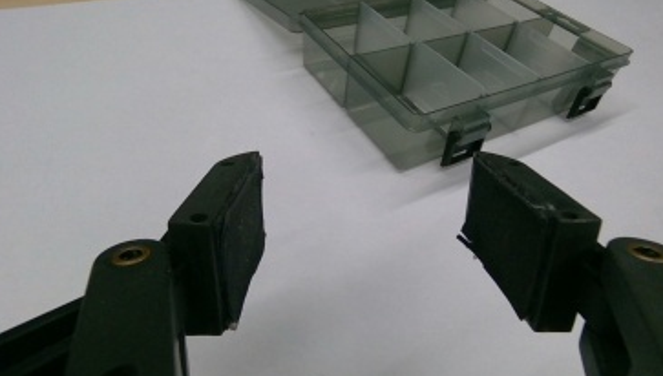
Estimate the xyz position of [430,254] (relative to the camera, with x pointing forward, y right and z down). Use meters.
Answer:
(0.190, 0.048, 0.032)

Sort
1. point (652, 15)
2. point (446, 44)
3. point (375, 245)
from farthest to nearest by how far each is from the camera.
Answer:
point (652, 15) > point (446, 44) > point (375, 245)

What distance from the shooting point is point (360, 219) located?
200mm

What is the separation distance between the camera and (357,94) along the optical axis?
9.49 inches

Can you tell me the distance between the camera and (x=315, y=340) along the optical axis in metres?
0.157

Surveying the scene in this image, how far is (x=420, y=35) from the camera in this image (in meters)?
0.308

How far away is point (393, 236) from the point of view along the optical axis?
0.195 m

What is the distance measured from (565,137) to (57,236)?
29.8 cm

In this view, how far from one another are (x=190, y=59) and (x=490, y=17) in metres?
0.229

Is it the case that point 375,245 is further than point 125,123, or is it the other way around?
point 125,123

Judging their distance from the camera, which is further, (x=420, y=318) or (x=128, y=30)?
(x=128, y=30)

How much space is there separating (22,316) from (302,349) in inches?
4.22

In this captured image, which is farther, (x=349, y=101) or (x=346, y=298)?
(x=349, y=101)

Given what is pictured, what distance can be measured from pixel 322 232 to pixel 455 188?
8.2 cm

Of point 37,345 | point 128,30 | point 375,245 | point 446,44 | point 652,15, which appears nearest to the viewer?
point 37,345

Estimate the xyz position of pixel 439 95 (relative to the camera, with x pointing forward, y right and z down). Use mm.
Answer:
(244, 67, -57)

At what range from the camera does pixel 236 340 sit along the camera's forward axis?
0.155 metres

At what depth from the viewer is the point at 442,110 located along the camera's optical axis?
0.654 ft

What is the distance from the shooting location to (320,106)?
262 mm

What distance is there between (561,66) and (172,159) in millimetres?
257

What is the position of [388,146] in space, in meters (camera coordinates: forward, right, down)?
(0.229, 0.033, -0.024)

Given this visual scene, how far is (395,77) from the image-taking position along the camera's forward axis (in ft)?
0.864

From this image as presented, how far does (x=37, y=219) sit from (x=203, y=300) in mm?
158
